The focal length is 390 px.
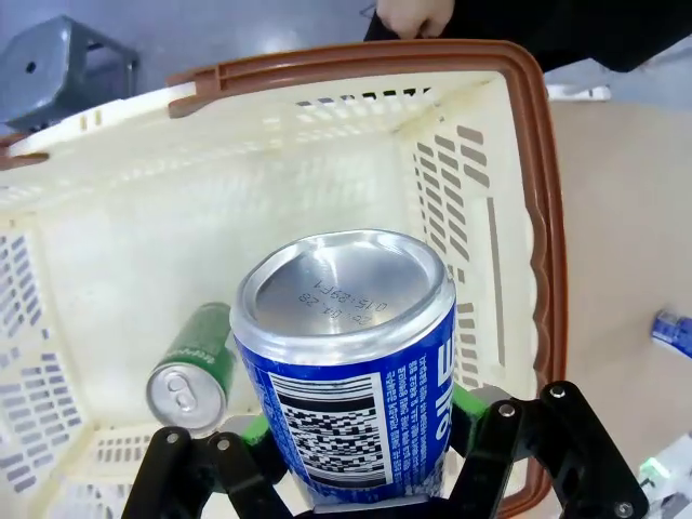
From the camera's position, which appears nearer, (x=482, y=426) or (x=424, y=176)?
(x=482, y=426)

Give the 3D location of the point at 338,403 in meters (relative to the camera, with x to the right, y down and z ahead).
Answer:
(-0.002, 0.030, 0.083)

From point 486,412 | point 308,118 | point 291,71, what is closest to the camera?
point 486,412

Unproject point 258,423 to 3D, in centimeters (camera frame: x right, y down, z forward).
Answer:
(-2.8, 5.0, 11.5)

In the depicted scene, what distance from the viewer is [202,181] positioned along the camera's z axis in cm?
32.3

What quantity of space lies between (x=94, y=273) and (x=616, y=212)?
0.569 metres

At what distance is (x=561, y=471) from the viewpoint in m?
0.088

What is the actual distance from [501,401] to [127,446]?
13.87 inches

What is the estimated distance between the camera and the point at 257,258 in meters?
0.342

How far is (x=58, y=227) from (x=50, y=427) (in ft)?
0.621

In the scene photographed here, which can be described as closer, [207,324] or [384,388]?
[384,388]

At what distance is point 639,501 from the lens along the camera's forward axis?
0.057 metres

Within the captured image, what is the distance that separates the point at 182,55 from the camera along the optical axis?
3.078 ft

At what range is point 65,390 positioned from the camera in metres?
0.304

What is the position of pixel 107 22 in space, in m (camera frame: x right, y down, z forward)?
(-0.733, -0.746, 0.874)

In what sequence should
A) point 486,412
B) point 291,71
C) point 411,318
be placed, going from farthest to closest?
point 291,71 > point 486,412 > point 411,318

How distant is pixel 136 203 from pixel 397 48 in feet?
0.907

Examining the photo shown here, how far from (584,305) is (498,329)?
0.263 metres

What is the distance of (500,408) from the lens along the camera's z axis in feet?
0.338

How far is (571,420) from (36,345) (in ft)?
1.295

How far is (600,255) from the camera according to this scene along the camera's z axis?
0.394 m

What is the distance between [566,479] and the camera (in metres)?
0.085

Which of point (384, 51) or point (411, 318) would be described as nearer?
point (411, 318)
